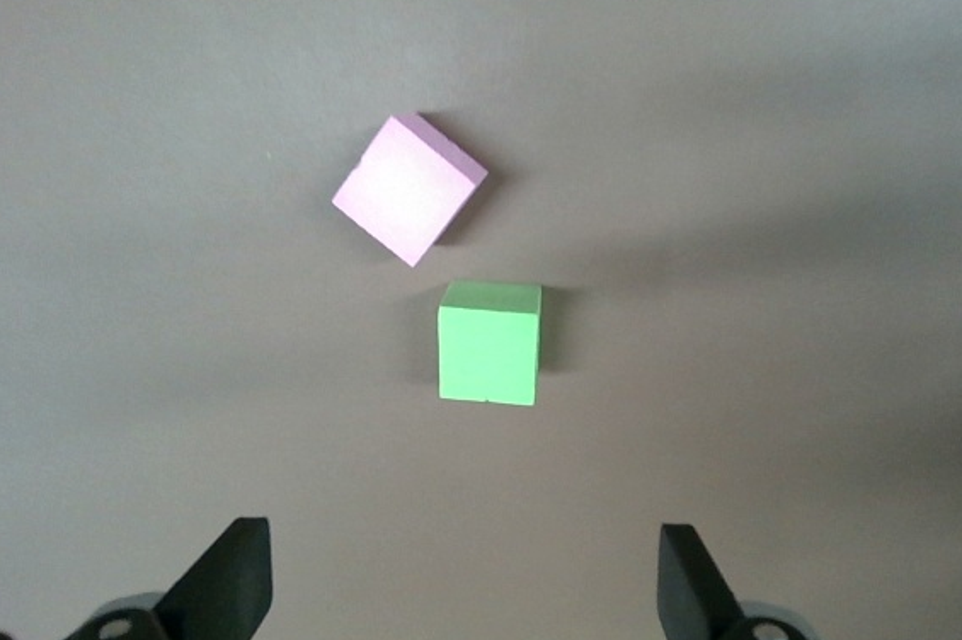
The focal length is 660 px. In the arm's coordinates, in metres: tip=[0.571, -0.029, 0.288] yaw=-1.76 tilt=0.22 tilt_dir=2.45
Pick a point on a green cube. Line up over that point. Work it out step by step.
Green cube: at (489, 319)
Where the gripper would land: (533, 295)
Offset right in the picture ≈ -0.024 m
Offset up in the picture ≈ -0.008 m
Picture right, in the arm's axes = (cos(yaw), sin(yaw)) = (cos(-1.76), sin(-1.76)) = (-0.188, -0.982)
Picture up, in the arm's axes = (-sin(yaw), cos(yaw)) = (0.982, -0.188)
Move = offset right × picture right + offset up × picture up = -0.024 × (-0.188, -0.982) + (-0.008) × (0.982, -0.188) = (-0.003, 0.025) m
Goal = tip + move = (0.571, -0.029) + (-0.003, 0.025) = (0.568, -0.004) m
Length of the move = √((-0.003)² + 0.025²) = 0.025 m
Lined up before the move (within 0.02 m)? 0.025 ≥ 0.02, so no
